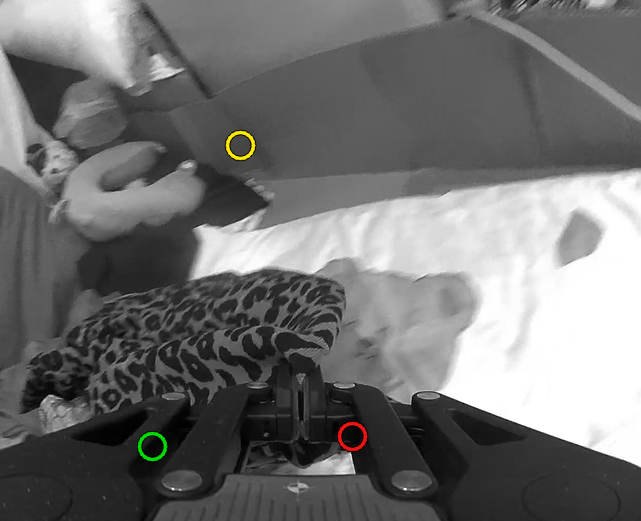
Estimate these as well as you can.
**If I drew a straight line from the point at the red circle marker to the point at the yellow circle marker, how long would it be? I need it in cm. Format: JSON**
{"answer_cm": 72.2}

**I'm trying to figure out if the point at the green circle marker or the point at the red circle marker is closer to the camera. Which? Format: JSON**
{"answer": "point at the green circle marker"}

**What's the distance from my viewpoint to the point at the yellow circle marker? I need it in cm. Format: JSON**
{"answer_cm": 74.1}

